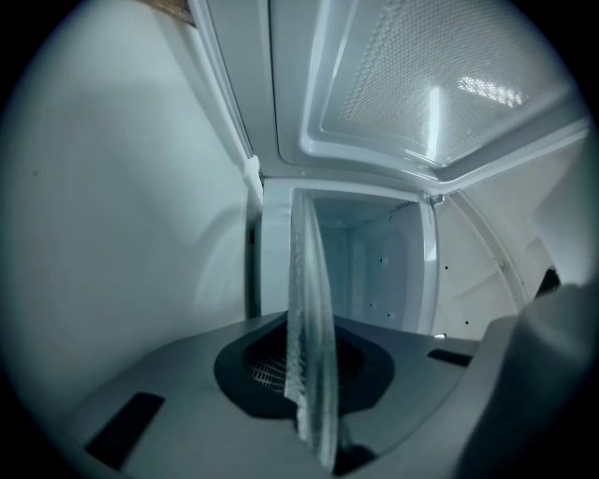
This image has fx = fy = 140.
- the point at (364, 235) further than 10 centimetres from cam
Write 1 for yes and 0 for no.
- 1
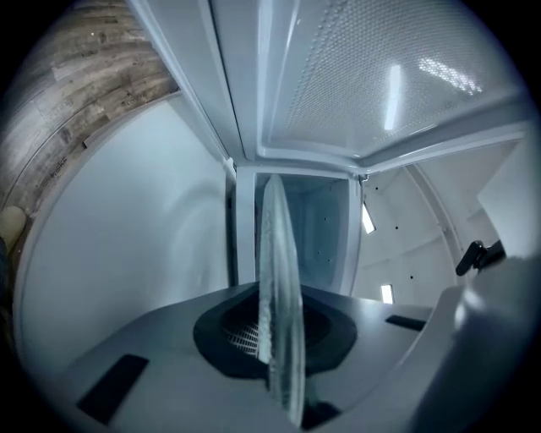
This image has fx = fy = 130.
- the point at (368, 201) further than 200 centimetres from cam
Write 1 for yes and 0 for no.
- 1
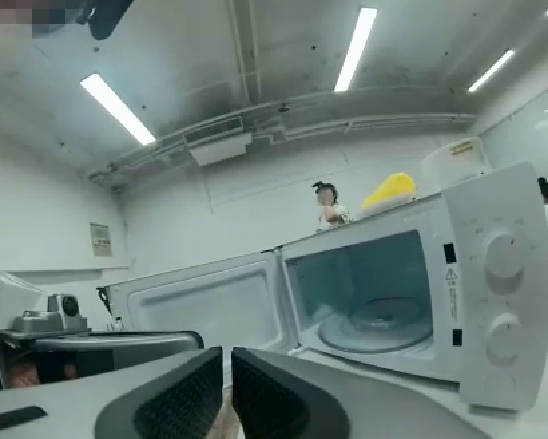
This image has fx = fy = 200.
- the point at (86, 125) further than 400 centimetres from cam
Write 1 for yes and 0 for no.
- 0
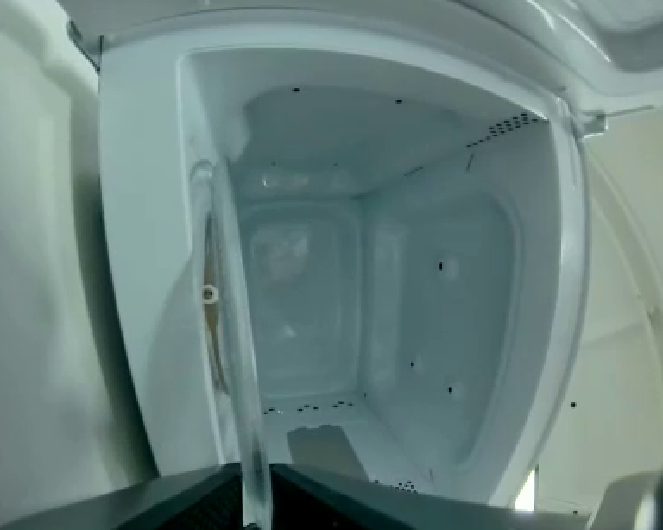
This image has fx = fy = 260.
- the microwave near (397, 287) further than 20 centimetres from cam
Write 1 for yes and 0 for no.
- 1
